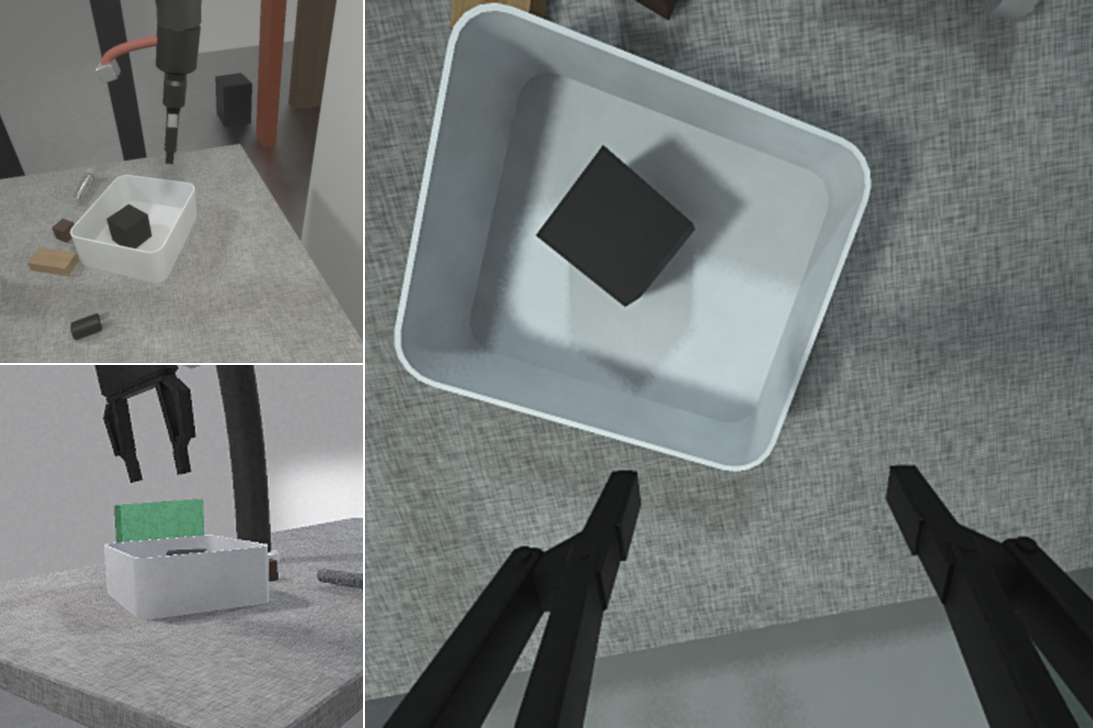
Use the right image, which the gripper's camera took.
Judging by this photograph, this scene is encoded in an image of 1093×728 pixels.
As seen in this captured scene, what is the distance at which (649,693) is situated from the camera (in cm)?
57.0

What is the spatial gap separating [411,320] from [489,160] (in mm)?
97

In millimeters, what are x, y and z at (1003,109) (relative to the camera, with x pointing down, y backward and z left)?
(-154, -276, -166)

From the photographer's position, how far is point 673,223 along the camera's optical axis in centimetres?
22.7

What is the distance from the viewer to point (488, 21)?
20.0 cm

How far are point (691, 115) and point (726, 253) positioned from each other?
7.8 centimetres

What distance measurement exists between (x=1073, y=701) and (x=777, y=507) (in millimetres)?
1769

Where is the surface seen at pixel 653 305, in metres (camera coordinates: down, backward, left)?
(-0.037, -0.290, 0.047)

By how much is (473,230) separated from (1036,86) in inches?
13.42

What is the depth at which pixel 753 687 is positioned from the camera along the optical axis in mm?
553

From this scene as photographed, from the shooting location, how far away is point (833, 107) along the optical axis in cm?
27.1

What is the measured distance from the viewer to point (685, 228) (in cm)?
22.8

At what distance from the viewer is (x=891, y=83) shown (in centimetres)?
27.0

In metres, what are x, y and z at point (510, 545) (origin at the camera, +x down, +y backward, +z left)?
(0.129, -0.327, 0.154)

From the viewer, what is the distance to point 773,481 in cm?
32.5

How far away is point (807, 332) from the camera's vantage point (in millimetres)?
240

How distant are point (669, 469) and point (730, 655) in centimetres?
42.3
